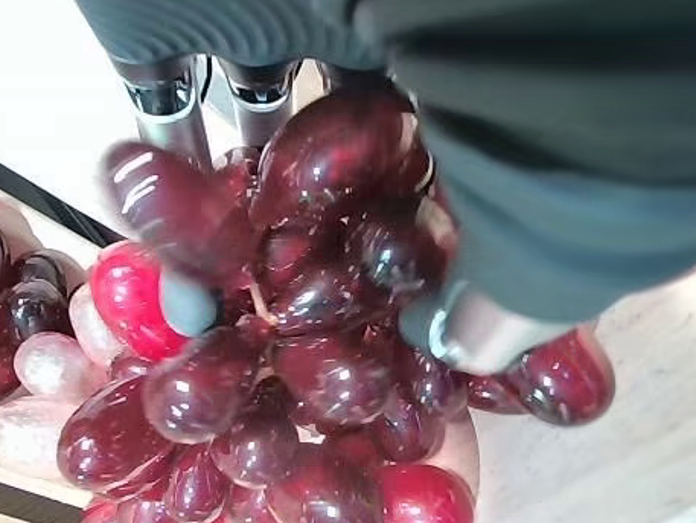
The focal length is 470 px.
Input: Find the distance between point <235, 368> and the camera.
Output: Somewhere near 95 millimeters.
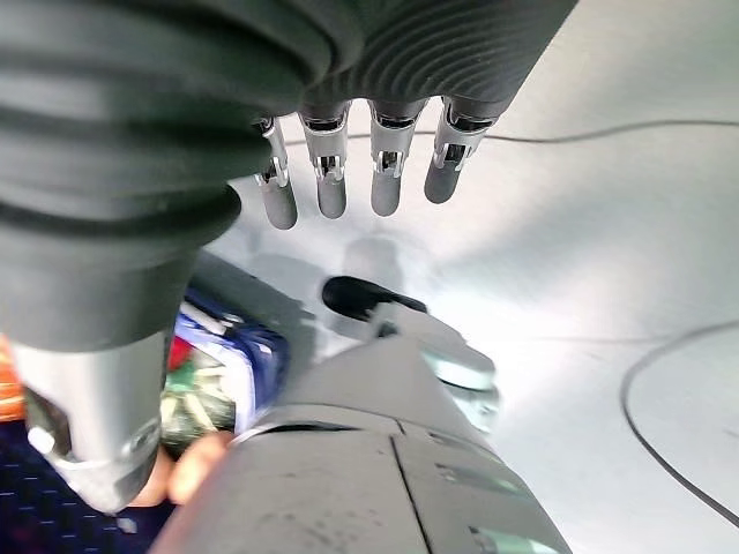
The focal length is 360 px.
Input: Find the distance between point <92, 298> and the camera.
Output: Somewhere near 53 millimeters.
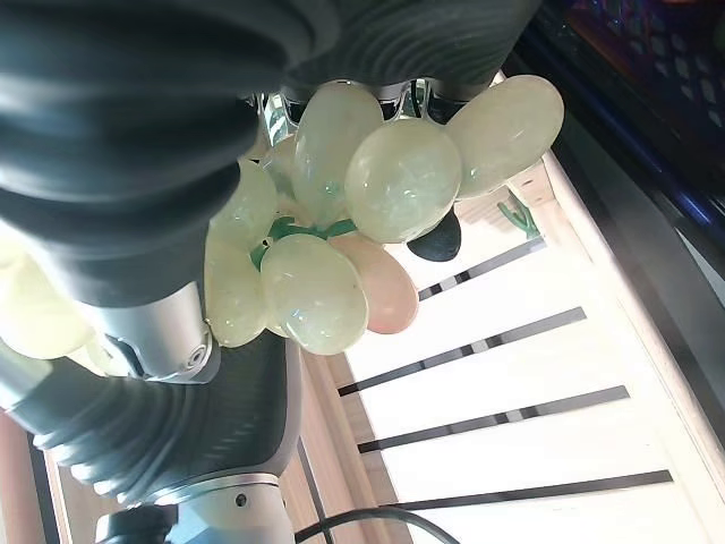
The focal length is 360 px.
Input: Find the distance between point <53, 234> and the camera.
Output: Somewhere near 46 millimeters.
